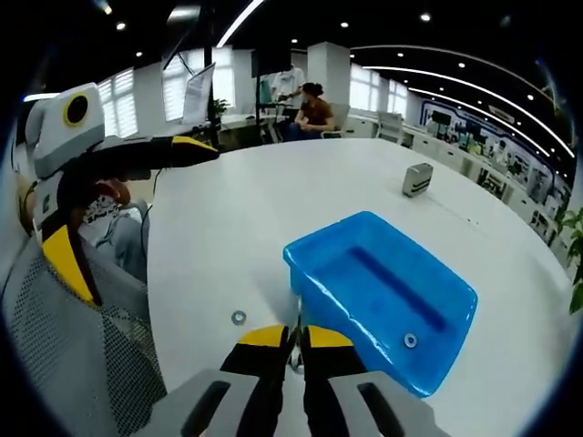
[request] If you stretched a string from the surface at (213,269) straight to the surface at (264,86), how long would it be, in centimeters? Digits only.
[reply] 184.8
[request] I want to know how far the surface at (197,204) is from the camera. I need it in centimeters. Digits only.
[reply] 33.1
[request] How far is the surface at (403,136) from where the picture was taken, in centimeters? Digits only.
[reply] 223.1
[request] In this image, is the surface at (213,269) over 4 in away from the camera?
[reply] yes
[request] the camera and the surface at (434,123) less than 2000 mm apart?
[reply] no
